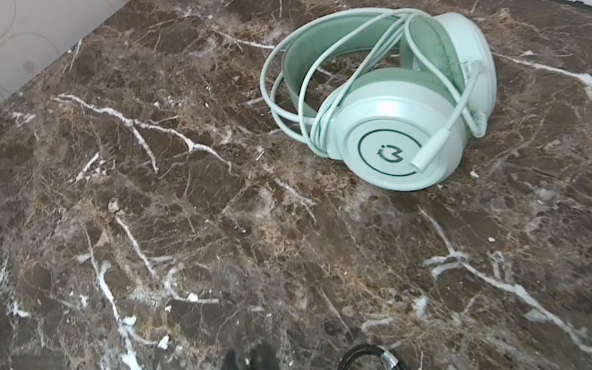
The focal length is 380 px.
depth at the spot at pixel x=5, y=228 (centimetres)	39
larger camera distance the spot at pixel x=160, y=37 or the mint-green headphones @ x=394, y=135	spot at pixel x=160, y=37
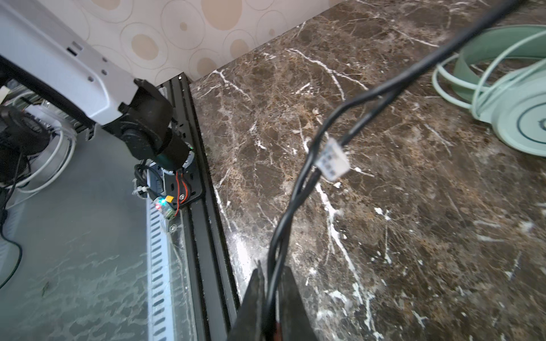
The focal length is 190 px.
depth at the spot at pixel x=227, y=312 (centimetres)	25
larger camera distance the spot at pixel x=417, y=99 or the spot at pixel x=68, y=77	spot at pixel x=417, y=99
